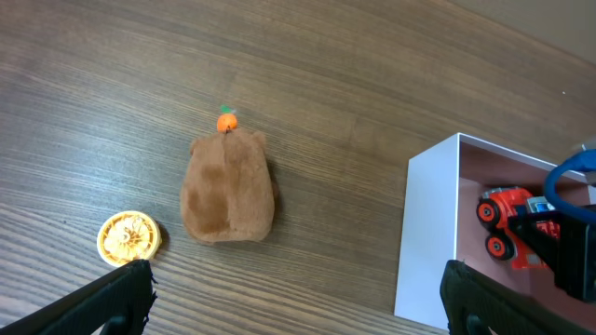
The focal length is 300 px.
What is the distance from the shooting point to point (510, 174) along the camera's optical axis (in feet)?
1.207

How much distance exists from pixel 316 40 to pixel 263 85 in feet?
0.356

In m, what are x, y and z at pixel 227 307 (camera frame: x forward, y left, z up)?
(0.295, 0.070, -0.136)

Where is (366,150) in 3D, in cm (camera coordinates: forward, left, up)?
(38.4, -8.5, 2.3)

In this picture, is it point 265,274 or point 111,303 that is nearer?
point 111,303

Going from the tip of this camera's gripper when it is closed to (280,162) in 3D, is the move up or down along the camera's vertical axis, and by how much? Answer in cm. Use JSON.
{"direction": "up", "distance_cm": 4.1}

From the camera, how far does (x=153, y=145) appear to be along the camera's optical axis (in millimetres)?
324

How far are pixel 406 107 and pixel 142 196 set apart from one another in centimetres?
34.8

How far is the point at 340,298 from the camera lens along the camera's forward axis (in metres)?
0.323

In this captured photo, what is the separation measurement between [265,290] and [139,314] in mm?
235

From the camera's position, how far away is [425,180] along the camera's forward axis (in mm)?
341

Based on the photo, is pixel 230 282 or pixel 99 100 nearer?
pixel 230 282

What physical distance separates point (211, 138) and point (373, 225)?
0.682 ft

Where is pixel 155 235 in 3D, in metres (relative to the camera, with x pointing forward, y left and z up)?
(0.279, 0.134, -0.063)

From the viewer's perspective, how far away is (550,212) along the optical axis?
0.999 feet

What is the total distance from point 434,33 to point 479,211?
285 millimetres

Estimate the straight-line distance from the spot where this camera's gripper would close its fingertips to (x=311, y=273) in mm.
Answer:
242

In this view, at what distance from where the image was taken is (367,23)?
450mm

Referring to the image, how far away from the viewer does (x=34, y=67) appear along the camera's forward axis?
32.0 cm

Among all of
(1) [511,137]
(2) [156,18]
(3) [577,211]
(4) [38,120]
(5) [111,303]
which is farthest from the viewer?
(1) [511,137]

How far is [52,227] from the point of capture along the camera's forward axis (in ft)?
0.919

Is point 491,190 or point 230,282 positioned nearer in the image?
point 230,282

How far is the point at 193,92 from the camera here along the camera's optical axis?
353 millimetres

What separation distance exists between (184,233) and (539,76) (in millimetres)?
602

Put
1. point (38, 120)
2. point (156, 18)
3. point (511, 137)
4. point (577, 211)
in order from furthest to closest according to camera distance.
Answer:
point (511, 137), point (156, 18), point (38, 120), point (577, 211)

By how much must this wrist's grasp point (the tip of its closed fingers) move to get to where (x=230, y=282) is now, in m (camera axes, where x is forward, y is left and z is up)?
(0.207, 0.068, -0.081)

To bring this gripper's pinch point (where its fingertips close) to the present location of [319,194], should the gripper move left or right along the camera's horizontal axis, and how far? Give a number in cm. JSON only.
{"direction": "right", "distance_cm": 2.5}
